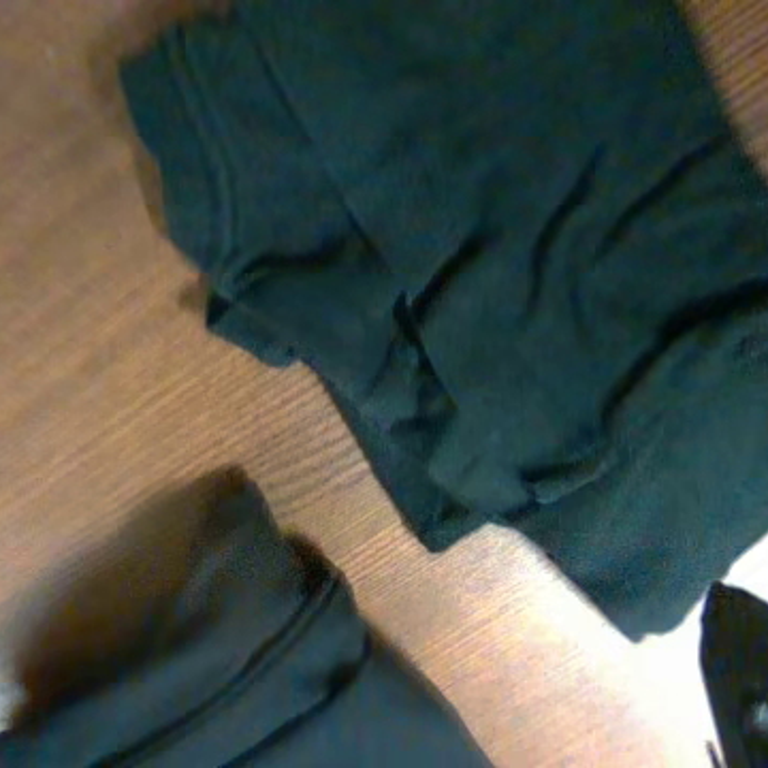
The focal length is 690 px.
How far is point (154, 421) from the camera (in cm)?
24.0
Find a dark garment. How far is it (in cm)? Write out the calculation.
Location: (476, 212)
Endpoints: (326, 381), (742, 151)
Size in pixels = √((742 − 326)² + (381 − 151)²) = 475 px
Physical size ≈ 14.9 cm
Depth = focal length × physical size / size in pixels = 690 × 14.9 / 475 = 21.6 cm
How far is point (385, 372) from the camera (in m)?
0.218
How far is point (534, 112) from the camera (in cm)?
21.2
